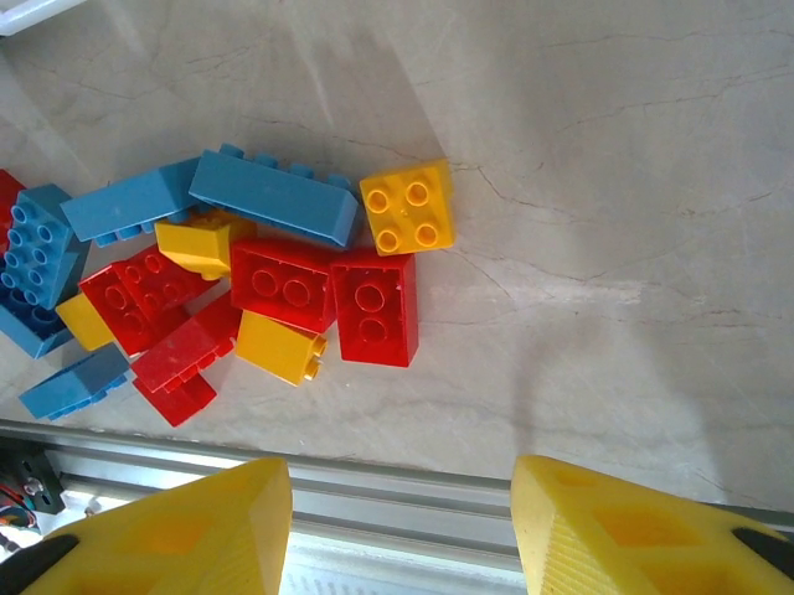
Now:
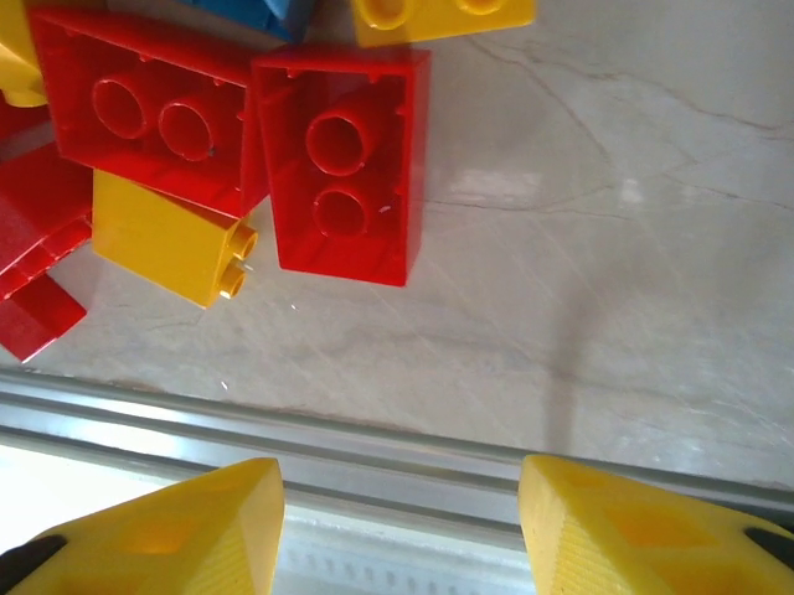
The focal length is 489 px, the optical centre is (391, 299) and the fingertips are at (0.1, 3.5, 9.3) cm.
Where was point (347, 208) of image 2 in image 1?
[376, 327]
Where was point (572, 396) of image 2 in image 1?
[523, 437]
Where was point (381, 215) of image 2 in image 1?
[394, 329]
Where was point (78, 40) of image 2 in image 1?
[250, 255]
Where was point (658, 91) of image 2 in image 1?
[526, 264]
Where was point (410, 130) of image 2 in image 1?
[404, 291]
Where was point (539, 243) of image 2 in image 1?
[484, 341]
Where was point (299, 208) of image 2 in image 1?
[351, 328]
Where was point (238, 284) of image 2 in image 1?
[316, 371]
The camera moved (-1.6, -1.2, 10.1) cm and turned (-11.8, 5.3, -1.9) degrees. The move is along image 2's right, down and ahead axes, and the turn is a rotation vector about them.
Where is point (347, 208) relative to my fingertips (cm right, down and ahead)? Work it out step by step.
In image 1: (376, 327)
Lens distortion: small
Corrected for the turn = (376, 327) rotated by (11.8, -5.3, 1.9) degrees = (331, 224)
Parallax in x = 331 - 347 = -16 px
Pixels from centre = 331 - 391 = -60 px
Depth = (focal length × move right - pixels from centre × move ahead) / parallax = (489 × (-1.6) - (-60) × 10.1) / (-16) = (-782.4 - (-606)) / (-16) = -176.4 / (-16) = 11.0 cm
Right of the camera = (x - centre x) × depth / focal length = (347 - 391) × 11.0 / 489 = -1.0 cm
Down from the camera = (y - centre y) × depth / focal length = (208 - 299) × 11.0 / 489 = -2.0 cm
From the fingertips = (right, down, depth) - fingertips = (-1.0, -2.0, 11.0) - (0.1, 3.5, 9.3) = (-1.1, -5.5, 1.7) cm
Is that point where the fingertips would close? no
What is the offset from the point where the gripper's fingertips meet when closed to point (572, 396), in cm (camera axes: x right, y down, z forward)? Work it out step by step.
In image 1: (523, 437)
Lens distortion: small
Corrected for the turn = (523, 437) rotated by (11.8, -5.3, 1.9) degrees = (469, 334)
Parallax in x = 469 - 572 = -103 px
Pixels from centre = 469 - 391 = 78 px
Depth = (focal length × move right - pixels from centre × move ahead) / parallax = (489 × (-1.6) - 78 × 10.1) / (-103) = (-782.4 - 787.8) / (-103) = -1570.2 / (-103) = 15.2 cm
Right of the camera = (x - centre x) × depth / focal length = (572 - 391) × 15.2 / 489 = 5.6 cm
Down from the camera = (y - centre y) × depth / focal length = (396 - 299) × 15.2 / 489 = 3.0 cm
From the fingertips = (right, down, depth) - fingertips = (5.6, 3.0, 15.2) - (0.1, 3.5, 9.3) = (5.5, -0.5, 5.9) cm
Is that point where the fingertips would close? no
